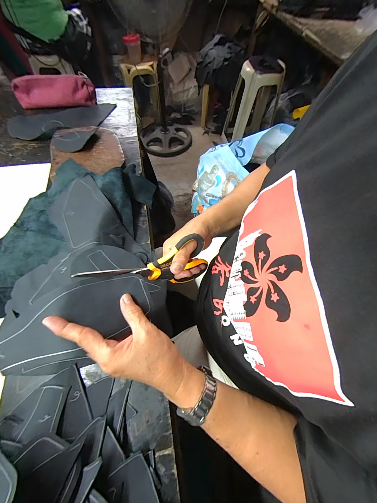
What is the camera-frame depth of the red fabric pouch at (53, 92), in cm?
58.2
